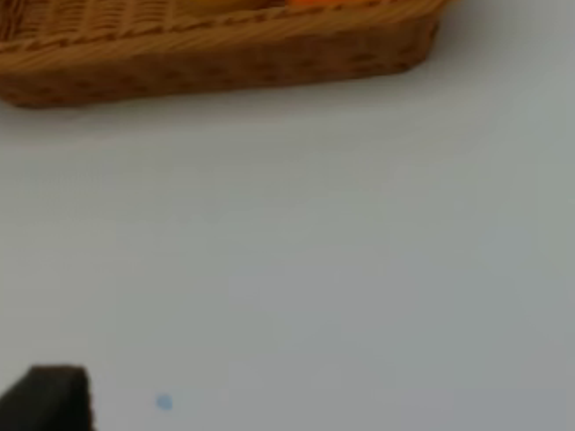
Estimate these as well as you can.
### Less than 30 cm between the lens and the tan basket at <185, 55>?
No.

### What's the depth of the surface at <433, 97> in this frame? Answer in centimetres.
52.4 cm.

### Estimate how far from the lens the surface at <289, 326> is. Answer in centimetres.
45.5 cm.

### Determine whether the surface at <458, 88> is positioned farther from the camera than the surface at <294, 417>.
Yes.

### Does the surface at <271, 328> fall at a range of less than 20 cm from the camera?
No.

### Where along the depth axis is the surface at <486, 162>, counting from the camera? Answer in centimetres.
49.1 cm.

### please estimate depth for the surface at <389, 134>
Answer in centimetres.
51.3 cm.

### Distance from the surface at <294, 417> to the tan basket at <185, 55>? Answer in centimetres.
18.4 cm.

